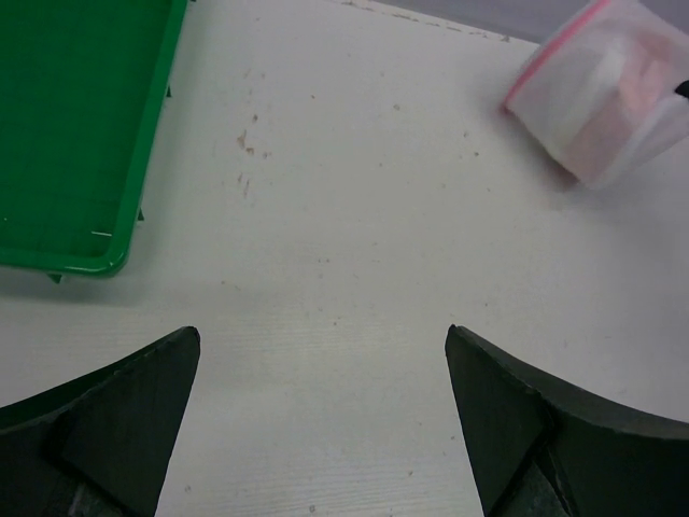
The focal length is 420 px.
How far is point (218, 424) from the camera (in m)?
0.313
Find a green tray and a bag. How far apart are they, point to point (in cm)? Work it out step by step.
Green tray: at (87, 64), depth ≈ 37.2 cm
Bag: at (601, 92), depth ≈ 42.0 cm
Offset in the image plane ≈ 49.0 cm
Depth offset = 42.0 − 37.2 = 4.8 cm
Straight-line distance = √(offset in the image plane² + depth offset²) = √(49.0² + 4.8²) = 49.2 cm
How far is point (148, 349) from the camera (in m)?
0.117
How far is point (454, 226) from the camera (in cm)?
44.5
